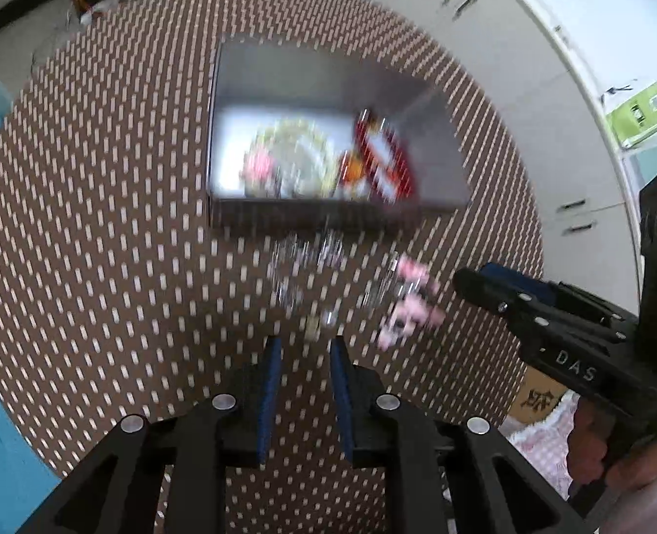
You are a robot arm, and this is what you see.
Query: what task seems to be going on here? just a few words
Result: sorting jewelry into a box
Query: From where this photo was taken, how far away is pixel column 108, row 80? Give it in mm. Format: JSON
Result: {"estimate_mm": 199}
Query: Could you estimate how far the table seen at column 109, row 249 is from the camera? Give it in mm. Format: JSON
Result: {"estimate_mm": 193}
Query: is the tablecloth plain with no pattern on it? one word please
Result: no
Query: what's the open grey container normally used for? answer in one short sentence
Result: it's used for holding and storing small items.
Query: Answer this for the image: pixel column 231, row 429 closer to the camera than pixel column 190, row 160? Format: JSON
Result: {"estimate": true}
